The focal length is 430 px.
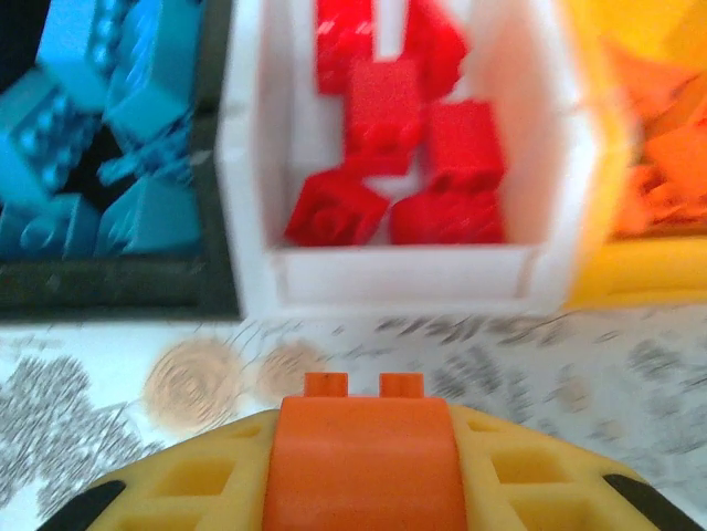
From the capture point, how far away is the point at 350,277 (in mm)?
154

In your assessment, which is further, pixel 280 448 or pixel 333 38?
pixel 333 38

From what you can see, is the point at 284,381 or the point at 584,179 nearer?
the point at 584,179

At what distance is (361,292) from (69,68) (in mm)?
152

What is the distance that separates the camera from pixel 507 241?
18.2cm

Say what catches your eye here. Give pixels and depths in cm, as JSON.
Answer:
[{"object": "black container", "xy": [109, 281], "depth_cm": 15.3}, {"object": "orange lego", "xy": [363, 459], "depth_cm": 7.2}, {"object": "orange-yellow container", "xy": [652, 281], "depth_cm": 15.5}, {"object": "white container", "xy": [409, 278], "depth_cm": 15.4}]

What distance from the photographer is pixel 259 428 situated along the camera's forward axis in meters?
0.081

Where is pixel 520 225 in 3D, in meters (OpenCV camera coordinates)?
(0.065, -0.016, 0.171)

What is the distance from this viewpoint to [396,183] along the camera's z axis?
0.215 m

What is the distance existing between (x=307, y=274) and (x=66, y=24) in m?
0.149

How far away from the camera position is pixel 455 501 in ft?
0.228

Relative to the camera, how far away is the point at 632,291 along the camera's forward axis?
0.506ft

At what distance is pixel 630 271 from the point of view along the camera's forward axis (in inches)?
6.10

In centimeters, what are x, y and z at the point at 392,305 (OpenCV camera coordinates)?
(1.3, 1.5, 15.6)

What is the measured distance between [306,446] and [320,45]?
0.201 meters

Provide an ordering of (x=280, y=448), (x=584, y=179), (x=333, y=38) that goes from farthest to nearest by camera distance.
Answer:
1. (x=333, y=38)
2. (x=584, y=179)
3. (x=280, y=448)

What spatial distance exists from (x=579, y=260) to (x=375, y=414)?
11.0cm

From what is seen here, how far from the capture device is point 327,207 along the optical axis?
186 millimetres
